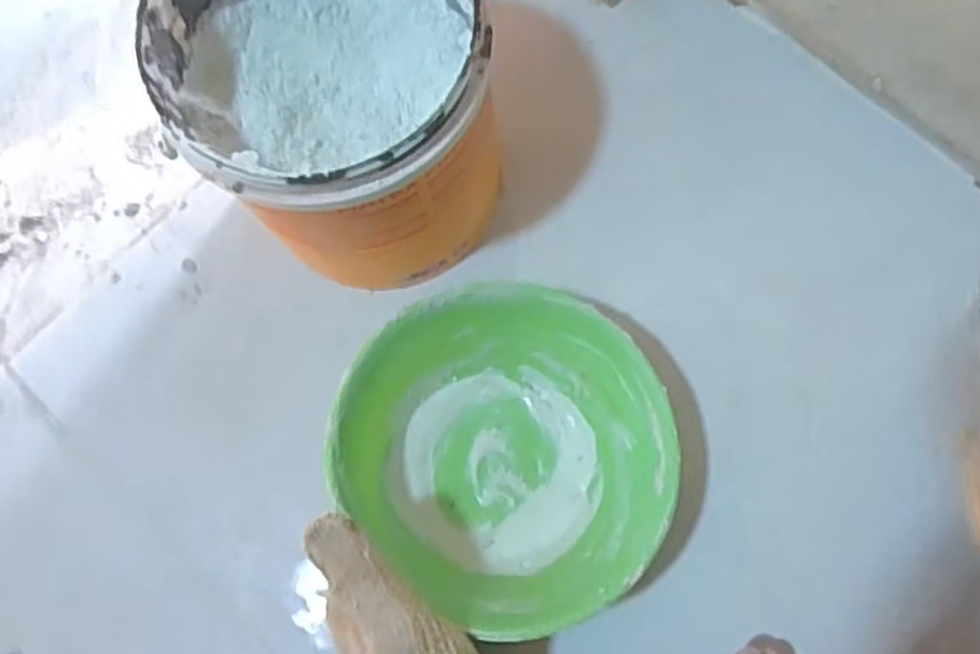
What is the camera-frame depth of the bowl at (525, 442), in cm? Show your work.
Edges: (503, 284), (503, 643)
True size across the line of sight: about 18.5 cm
Size in the image = 643 - 284 = 359 px
Focal length: about 830 px
Distance = focal length * true size / size in the image = 830 * 18.5 / 359 = 42.8 cm
